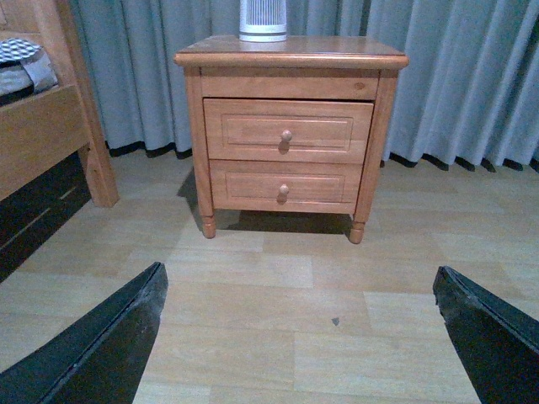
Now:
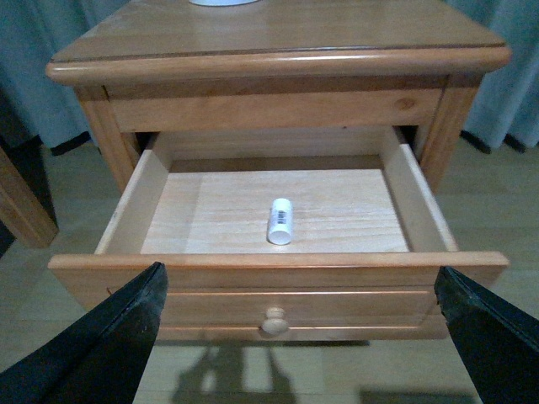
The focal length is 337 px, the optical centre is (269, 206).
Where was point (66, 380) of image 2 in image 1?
on the gripper
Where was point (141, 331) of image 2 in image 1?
on the gripper
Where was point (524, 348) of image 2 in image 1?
on the gripper
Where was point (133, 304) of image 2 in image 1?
on the gripper
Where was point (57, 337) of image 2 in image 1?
on the gripper
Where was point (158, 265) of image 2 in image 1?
on the gripper
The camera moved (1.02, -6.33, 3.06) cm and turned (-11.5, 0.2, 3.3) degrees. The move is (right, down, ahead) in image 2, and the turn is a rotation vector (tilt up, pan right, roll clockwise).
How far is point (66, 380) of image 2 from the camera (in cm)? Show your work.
In image 1: it moves with the camera, so can't triangulate
Estimated depth ~ 5.9 cm
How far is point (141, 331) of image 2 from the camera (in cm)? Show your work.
In image 1: it moves with the camera, so can't triangulate
Estimated depth ~ 8.5 cm
